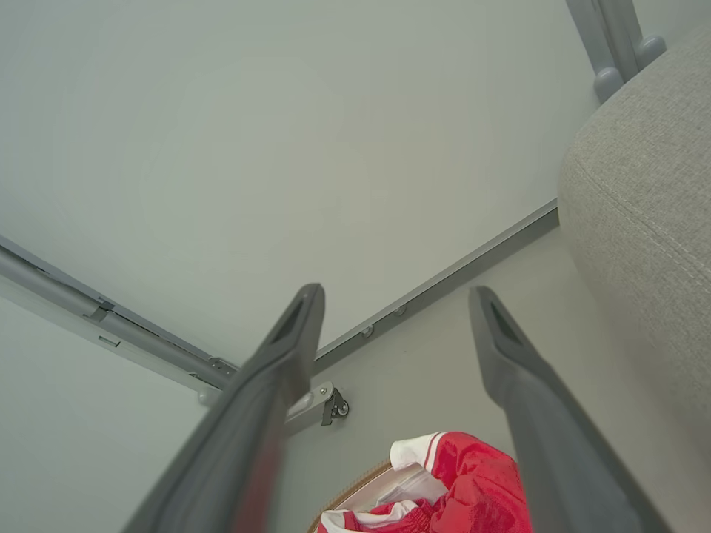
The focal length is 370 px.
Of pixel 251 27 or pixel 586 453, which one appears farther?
pixel 251 27

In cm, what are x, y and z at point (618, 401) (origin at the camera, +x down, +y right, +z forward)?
(18.1, 35.2, 45.1)

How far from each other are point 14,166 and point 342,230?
54.2 cm

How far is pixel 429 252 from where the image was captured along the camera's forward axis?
0.722m

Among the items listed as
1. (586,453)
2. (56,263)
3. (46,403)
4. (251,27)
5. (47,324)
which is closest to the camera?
(586,453)

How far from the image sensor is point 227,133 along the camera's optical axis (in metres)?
0.579

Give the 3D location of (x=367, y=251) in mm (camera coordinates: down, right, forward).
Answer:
(-30, 26, 718)

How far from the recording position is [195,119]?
1.855 ft

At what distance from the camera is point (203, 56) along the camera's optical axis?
51.2 cm

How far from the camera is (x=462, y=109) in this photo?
21.96 inches

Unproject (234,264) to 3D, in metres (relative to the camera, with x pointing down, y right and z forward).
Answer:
(-0.003, -0.237, 0.734)

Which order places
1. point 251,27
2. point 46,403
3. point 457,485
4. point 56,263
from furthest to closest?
point 56,263, point 46,403, point 251,27, point 457,485

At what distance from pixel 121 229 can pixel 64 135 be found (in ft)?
0.573

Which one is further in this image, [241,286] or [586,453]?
[241,286]

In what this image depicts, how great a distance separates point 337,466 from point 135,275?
558 millimetres

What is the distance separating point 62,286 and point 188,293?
22.8 centimetres

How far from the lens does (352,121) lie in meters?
0.570

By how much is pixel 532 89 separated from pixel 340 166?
0.329 meters

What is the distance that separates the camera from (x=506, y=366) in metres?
0.078

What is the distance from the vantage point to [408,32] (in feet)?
1.629

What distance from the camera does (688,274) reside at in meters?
0.195

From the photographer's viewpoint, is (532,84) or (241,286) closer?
(532,84)

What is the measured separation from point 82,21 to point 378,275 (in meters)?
0.600
